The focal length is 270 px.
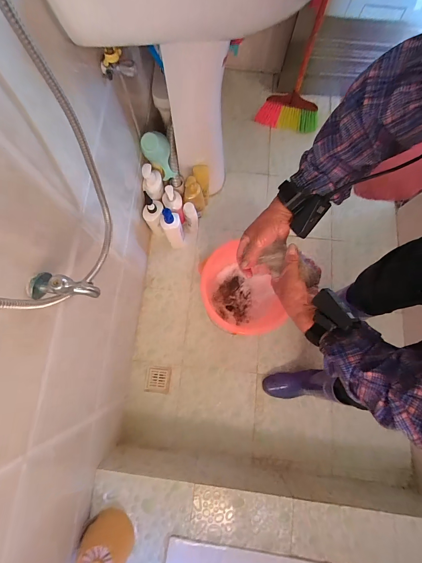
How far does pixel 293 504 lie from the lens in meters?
0.80

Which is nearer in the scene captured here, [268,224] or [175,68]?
[268,224]

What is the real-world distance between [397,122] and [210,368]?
37.05 inches

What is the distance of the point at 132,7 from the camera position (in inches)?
15.32

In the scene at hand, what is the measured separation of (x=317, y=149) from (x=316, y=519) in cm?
99.8

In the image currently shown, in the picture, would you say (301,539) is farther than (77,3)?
Yes

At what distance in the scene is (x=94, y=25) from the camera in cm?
42.5

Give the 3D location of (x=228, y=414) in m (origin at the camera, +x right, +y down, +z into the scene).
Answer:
(0.066, 0.511, 1.022)

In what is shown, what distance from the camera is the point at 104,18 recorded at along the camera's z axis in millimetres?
411

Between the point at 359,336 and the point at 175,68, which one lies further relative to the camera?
the point at 175,68

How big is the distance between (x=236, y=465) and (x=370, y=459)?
1.697ft

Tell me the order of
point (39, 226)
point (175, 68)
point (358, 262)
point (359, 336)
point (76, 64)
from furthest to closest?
point (358, 262), point (175, 68), point (76, 64), point (39, 226), point (359, 336)

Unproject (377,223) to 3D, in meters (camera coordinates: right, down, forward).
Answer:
(0.694, -0.242, 1.110)

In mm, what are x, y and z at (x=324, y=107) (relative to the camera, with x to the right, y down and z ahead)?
(509, -782, 1193)

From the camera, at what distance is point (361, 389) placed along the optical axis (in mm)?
355

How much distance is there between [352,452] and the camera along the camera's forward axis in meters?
1.02

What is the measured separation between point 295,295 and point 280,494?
28.72 inches

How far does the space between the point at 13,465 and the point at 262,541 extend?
76.3 cm

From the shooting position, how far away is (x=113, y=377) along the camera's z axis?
3.244ft

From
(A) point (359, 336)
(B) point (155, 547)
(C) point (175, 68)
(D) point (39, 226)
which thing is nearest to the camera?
(A) point (359, 336)

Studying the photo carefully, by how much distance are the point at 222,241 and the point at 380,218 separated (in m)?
0.66

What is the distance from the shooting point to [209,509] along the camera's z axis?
0.78 meters

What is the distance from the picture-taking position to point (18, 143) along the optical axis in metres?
0.37
